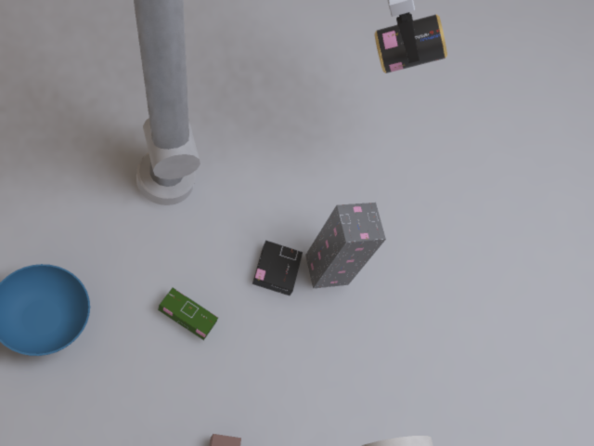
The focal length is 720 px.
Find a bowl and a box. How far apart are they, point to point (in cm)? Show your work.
Bowl: at (42, 309), depth: about 122.9 cm
Box: at (277, 268), depth: about 134.8 cm
Difference in the image plane: about 40.4 cm
Depth difference = 134.8 - 122.9 = 11.9 cm
Distance = sqrt(difference in the image plane^2 + depth difference^2) = sqrt(40.4^2 + 11.9^2) = 42.1 cm
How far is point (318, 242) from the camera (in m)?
1.324
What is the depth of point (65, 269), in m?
1.224
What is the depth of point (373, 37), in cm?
170.9
